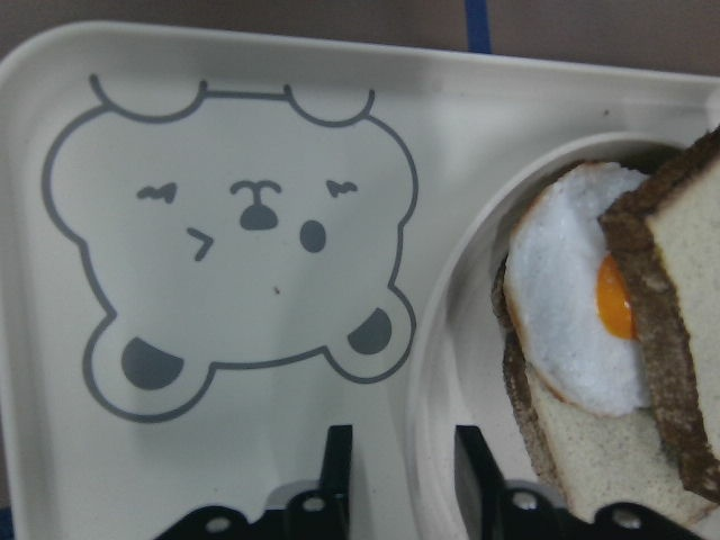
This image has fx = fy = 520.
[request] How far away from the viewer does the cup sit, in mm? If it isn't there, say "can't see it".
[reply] can't see it
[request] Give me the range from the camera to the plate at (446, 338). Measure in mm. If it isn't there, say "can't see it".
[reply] The plate at (446, 338) sits about 187 millimetres away.
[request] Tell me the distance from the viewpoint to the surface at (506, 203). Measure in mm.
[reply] Around 179 millimetres.
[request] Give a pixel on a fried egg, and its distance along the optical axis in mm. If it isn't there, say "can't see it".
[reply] (563, 304), 179 millimetres
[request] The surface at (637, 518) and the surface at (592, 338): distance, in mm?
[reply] Close to 87 millimetres.
